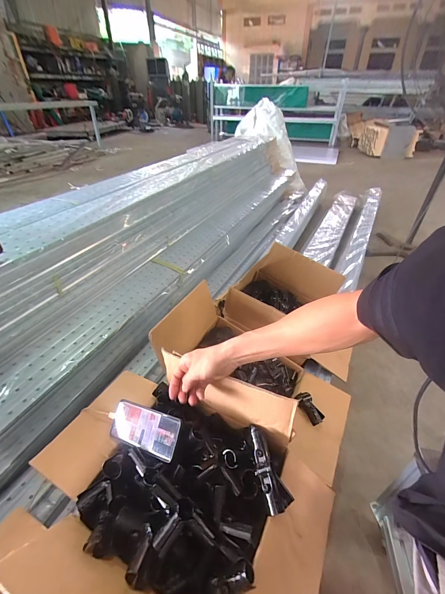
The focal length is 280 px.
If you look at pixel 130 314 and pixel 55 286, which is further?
pixel 130 314

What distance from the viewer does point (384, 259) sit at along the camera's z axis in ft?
5.58

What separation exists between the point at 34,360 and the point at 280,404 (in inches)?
26.80

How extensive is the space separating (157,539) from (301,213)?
79.75 inches

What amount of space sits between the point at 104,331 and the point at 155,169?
96.1 cm

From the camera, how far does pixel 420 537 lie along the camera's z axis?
1.022ft

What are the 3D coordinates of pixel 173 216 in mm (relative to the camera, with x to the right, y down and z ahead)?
(-234, -385, 1321)

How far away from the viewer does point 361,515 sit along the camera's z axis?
0.72 meters

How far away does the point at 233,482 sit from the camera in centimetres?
48.9

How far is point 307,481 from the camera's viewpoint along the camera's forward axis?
1.790 ft

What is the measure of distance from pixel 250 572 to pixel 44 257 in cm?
84.3

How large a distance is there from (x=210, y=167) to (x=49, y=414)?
1.37 meters

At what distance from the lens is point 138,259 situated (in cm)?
112.6

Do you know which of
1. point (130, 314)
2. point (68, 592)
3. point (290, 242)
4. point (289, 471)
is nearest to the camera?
point (68, 592)

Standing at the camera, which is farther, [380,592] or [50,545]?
[380,592]

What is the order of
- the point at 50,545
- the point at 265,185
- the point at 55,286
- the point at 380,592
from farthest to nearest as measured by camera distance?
the point at 265,185
the point at 55,286
the point at 380,592
the point at 50,545

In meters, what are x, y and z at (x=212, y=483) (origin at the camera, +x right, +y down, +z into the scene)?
(-0.019, 0.335, 0.496)

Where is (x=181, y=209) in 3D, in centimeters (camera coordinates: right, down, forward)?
(-20.0, -43.1, 135.4)

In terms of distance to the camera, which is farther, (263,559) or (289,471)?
(289,471)

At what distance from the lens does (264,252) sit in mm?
1687

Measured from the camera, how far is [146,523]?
0.45 m

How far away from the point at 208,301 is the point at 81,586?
0.59 metres

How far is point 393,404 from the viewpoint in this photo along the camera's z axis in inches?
39.14
